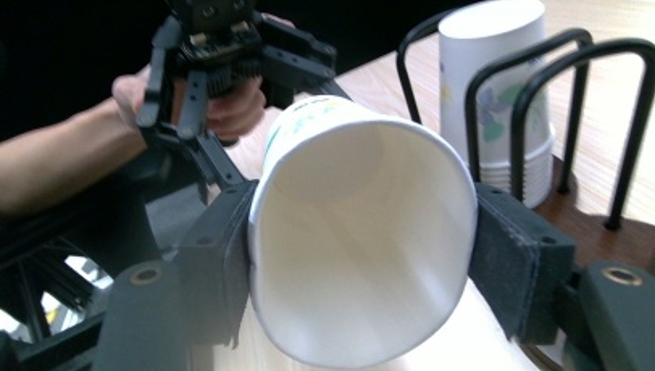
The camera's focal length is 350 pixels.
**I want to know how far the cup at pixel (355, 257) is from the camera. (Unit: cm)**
11.7 cm.

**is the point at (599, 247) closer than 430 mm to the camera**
Yes.

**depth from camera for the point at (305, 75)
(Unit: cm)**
22.1 cm.

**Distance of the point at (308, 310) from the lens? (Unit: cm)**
9.5 cm.

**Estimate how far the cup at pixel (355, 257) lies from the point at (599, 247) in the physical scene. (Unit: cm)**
17.1 cm.

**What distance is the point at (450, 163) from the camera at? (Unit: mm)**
85 mm.

